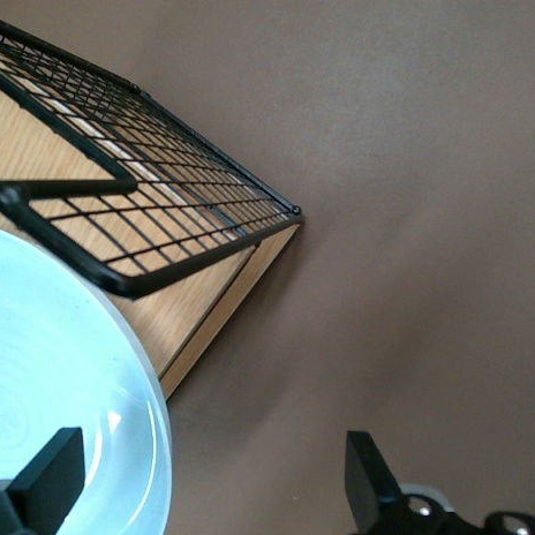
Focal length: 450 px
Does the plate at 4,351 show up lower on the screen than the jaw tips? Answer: No
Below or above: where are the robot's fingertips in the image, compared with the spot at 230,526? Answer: Above
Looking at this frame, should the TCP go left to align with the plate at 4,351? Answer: Yes
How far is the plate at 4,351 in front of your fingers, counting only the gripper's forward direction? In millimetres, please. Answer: ~33 millimetres
